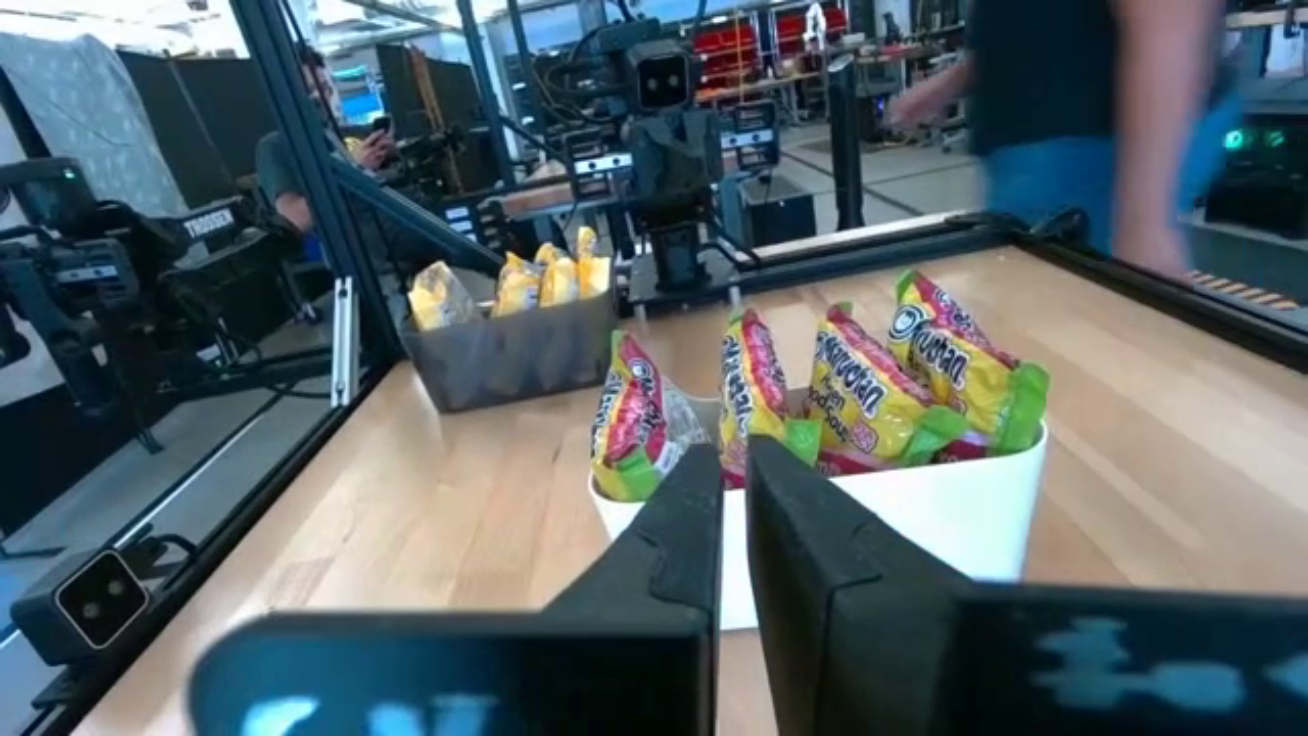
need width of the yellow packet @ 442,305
That'd be about 5.0 centimetres.

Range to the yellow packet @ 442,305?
The yellow packet @ 442,305 sits about 58.2 centimetres away.

